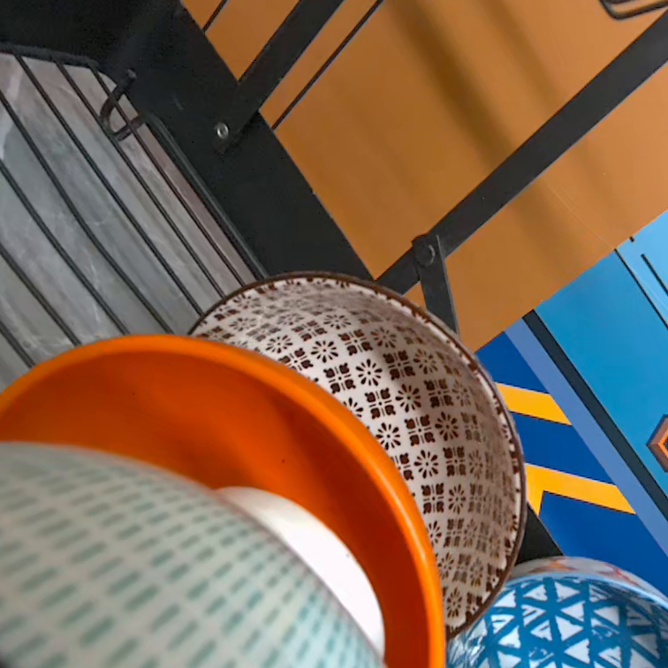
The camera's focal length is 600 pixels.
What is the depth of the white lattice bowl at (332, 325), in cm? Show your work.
Real size ≈ 10.0 cm
Edge pixels: (276, 278), (514, 558)
Apparent size = √((514 − 276)² + (558 − 278)²) = 367 px
Distance = focal length × real size / apparent size = 600 × 10.0 / 367 = 16.3 cm
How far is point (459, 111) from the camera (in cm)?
37.4
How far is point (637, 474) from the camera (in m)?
0.433
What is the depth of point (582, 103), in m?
0.201
